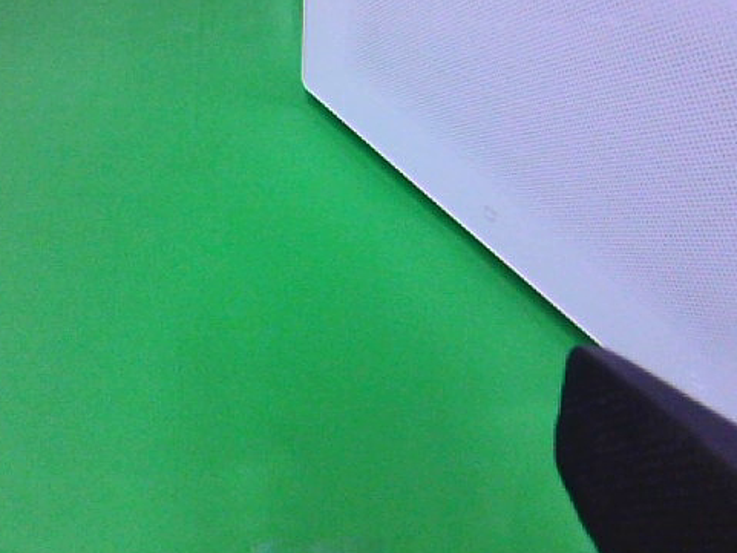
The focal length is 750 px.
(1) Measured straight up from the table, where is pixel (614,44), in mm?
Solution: 170
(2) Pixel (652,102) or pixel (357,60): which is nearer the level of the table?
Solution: pixel (357,60)
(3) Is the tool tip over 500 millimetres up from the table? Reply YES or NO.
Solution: NO
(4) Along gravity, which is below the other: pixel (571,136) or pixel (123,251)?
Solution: pixel (123,251)
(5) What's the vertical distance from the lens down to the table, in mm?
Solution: 366
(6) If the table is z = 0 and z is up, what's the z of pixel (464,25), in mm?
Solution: 136
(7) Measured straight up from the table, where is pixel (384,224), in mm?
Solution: 0
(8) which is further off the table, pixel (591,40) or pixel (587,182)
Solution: pixel (591,40)
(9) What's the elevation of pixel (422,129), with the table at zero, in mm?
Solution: 54
